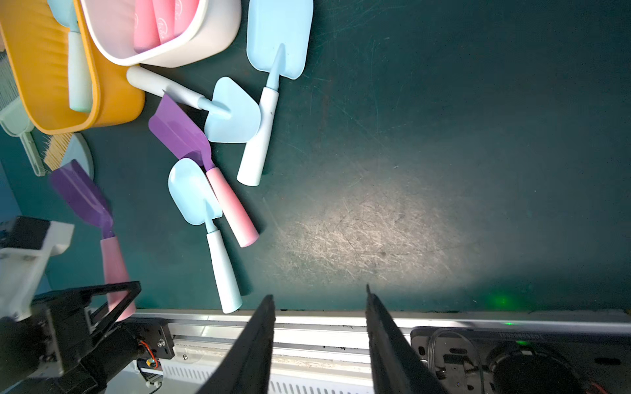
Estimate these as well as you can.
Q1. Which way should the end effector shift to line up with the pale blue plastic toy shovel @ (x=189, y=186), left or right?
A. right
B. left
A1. B

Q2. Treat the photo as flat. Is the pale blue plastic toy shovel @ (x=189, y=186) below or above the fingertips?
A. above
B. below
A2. A

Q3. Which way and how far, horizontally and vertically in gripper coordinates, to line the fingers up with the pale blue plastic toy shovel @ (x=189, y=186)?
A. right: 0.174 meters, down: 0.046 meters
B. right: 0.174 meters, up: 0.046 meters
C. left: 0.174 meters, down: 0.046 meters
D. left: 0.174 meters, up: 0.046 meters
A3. C

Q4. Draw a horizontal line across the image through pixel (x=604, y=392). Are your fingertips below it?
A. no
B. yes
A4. A

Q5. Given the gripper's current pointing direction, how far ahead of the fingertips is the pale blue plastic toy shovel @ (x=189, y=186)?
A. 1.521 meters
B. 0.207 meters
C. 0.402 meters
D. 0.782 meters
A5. B

